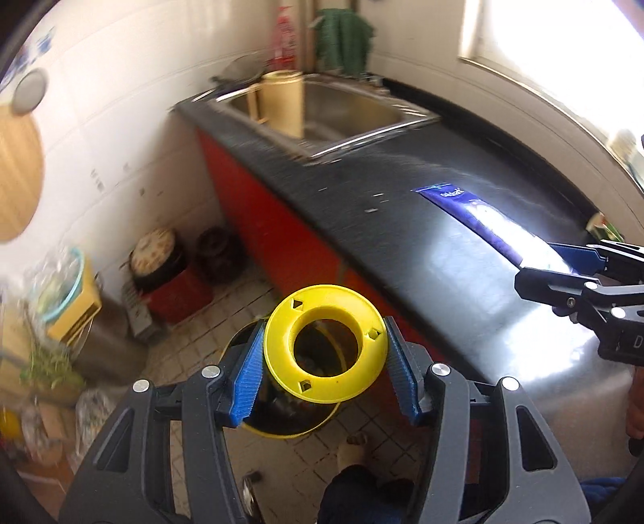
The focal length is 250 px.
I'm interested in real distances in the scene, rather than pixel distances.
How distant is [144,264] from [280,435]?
0.76m

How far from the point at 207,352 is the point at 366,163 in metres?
0.94

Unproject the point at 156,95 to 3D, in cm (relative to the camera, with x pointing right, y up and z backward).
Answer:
(-55.2, 55.1, -53.5)

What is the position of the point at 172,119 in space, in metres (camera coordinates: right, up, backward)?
(-0.527, 0.498, -0.642)

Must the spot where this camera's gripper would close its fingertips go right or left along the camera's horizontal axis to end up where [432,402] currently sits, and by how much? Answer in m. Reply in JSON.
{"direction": "right", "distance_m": 0.036}

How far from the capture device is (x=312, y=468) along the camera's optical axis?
0.65m

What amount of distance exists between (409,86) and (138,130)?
870 mm

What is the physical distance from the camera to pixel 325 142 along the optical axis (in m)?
0.36

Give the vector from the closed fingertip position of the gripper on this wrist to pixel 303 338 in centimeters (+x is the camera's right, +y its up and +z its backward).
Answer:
(-4.6, -14.0, -41.6)

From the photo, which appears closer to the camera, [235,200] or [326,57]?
[326,57]

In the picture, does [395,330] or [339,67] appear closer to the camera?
[395,330]

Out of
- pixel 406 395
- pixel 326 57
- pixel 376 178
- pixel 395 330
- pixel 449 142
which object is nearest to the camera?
pixel 406 395

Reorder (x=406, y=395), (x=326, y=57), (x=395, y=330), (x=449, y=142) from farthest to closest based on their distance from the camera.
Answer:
(x=326, y=57), (x=449, y=142), (x=395, y=330), (x=406, y=395)

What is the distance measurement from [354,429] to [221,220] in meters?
1.05

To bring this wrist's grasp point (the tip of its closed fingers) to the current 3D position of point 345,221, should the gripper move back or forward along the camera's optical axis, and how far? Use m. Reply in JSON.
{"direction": "forward", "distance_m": 0.137}

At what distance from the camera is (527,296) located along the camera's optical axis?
10.0 cm

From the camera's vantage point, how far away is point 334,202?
28.6 cm

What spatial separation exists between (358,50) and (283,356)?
2.226ft

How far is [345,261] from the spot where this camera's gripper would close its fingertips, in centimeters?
13.6

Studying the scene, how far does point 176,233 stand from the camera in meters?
0.89

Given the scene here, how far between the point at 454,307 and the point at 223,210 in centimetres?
101.4

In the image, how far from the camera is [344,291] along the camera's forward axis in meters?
0.12

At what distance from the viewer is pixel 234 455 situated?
65.9cm

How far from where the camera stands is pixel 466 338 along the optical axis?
19.1 centimetres

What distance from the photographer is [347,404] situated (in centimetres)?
79.6

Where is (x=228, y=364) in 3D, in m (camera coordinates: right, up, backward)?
(-0.036, -0.038, -0.083)

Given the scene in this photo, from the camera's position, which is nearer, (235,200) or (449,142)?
(449,142)
